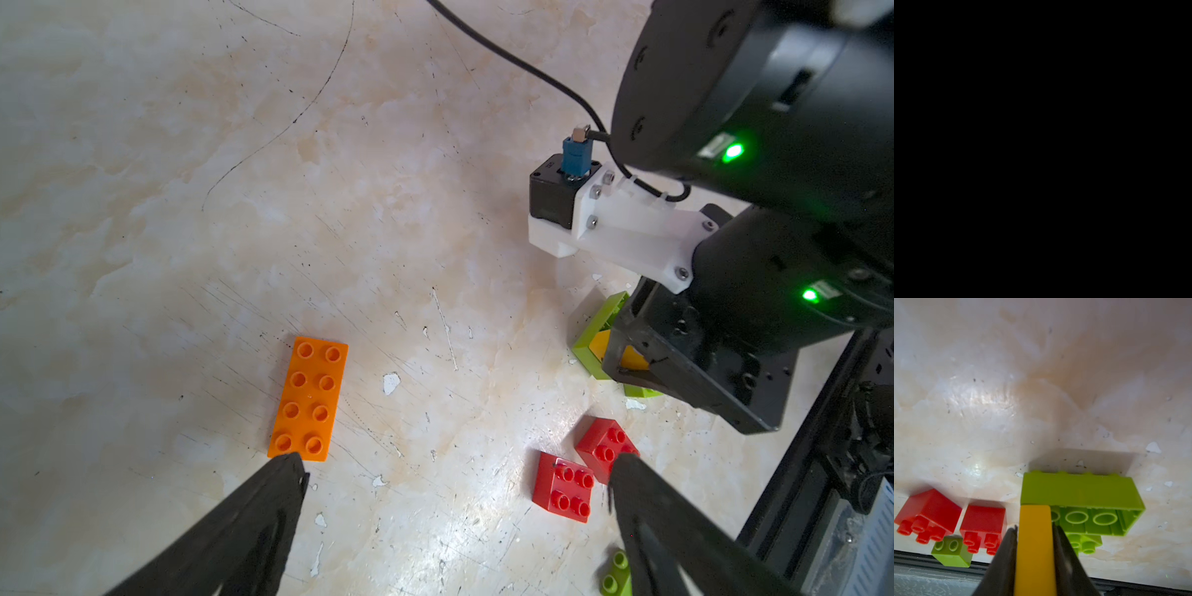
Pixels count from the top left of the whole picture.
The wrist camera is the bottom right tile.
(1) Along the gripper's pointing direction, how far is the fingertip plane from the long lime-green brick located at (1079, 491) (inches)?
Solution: 0.3 in
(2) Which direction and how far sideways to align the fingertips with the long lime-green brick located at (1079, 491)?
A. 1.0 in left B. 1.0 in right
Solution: B.
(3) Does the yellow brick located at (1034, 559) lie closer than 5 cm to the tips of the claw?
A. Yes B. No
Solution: A.
